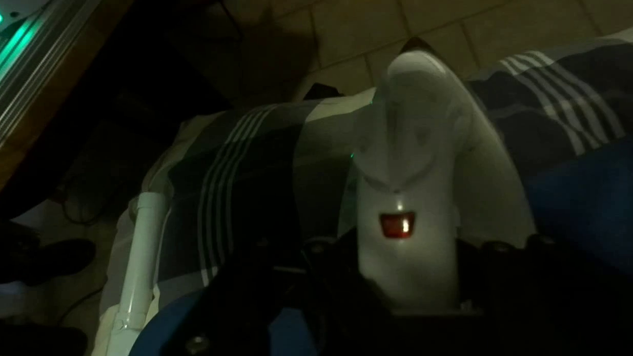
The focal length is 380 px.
(1) Give me the range from the camera to pixel (x=277, y=14). Answer in metres.
Solution: The scene depth at pixel (x=277, y=14) is 1.42 m.
(2) Give me the range from the camera to the iron seen at (x=408, y=201). Answer in metres.
Solution: The scene depth at the iron seen at (x=408, y=201) is 0.12 m.
(3) Give me the range from the camera to pixel (x=585, y=133). Answer in metres.
Solution: The scene depth at pixel (x=585, y=133) is 0.27 m.
(4) Give me the range from the camera to pixel (x=227, y=154). Answer in metres.
Solution: The scene depth at pixel (x=227, y=154) is 0.39 m.
(5) Give me the range from the camera to pixel (x=382, y=61). Answer in metres.
Solution: The scene depth at pixel (x=382, y=61) is 1.22 m.
(6) Give me the range from the camera to pixel (x=55, y=216). Answer in metres.
Solution: The scene depth at pixel (x=55, y=216) is 1.42 m.
(7) camera to pixel (x=180, y=169) distance pls
Answer in metres.
Solution: Measured from the camera, pixel (x=180, y=169) is 0.41 m away.
(8) What is the distance between the camera and pixel (x=556, y=217)? Answer in metres.
Solution: Measured from the camera, pixel (x=556, y=217) is 0.22 m away.
